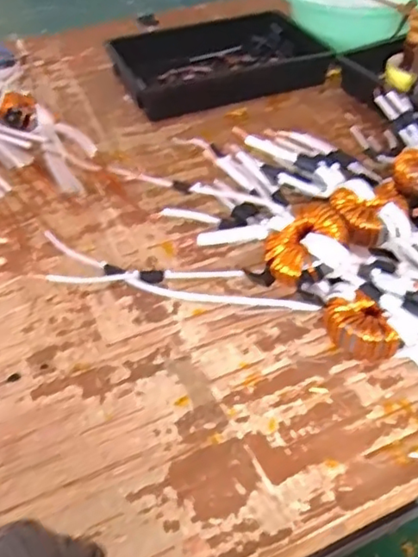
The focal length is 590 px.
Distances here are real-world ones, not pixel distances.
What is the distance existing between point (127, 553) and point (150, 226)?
1.425 ft

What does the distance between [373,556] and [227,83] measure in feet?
3.069

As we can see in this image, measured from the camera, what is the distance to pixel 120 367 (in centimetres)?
62.0

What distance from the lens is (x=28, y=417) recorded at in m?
0.578

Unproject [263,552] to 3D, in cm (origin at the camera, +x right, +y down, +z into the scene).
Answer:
(4.4, 22.1, 47.2)

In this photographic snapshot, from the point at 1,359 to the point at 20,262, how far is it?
0.515 ft

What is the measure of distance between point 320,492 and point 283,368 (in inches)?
5.60

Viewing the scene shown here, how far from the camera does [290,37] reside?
121.0 centimetres

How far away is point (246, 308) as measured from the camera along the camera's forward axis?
2.235 ft

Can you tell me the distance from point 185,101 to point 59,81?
0.301 m

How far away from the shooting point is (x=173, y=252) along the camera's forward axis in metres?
0.764

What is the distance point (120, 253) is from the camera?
0.763m

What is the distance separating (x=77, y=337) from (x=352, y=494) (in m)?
0.334

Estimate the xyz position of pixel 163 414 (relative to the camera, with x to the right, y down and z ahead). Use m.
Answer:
(-0.044, 0.132, 0.575)

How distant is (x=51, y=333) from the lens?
66.3 cm

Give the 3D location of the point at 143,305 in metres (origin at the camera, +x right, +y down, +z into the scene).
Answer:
(-0.075, 0.032, 0.689)

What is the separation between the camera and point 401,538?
3.833 feet

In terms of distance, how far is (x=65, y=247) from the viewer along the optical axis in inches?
30.42

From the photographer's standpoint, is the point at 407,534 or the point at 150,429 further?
the point at 407,534

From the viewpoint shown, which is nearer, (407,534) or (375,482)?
(375,482)

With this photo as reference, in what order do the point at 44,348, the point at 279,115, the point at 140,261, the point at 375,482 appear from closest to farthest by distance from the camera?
the point at 375,482 → the point at 44,348 → the point at 140,261 → the point at 279,115

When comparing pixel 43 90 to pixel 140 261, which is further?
pixel 43 90

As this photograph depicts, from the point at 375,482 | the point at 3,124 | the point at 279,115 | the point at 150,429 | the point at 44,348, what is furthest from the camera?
the point at 279,115
